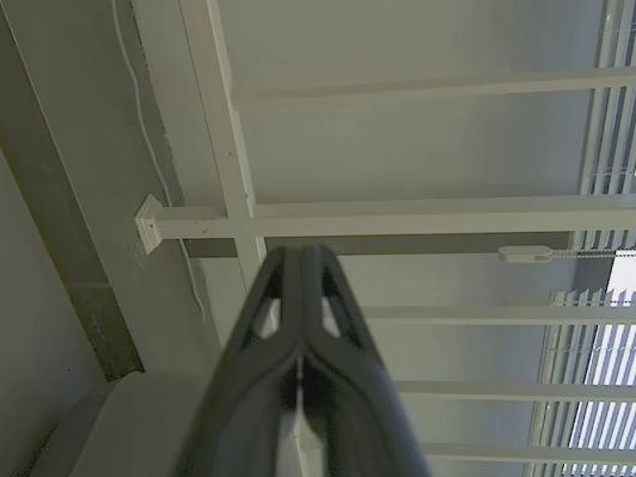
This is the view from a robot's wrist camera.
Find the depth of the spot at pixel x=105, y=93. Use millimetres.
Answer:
About 817 mm.
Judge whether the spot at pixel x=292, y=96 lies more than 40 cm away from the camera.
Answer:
Yes.
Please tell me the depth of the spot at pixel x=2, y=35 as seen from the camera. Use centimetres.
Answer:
About 61.0 cm.
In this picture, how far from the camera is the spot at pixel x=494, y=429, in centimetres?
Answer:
About 130.2 cm.
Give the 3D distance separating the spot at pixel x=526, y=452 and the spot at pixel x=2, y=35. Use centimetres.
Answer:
About 119.4 cm.
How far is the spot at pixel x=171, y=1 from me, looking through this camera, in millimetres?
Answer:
About 918 mm.
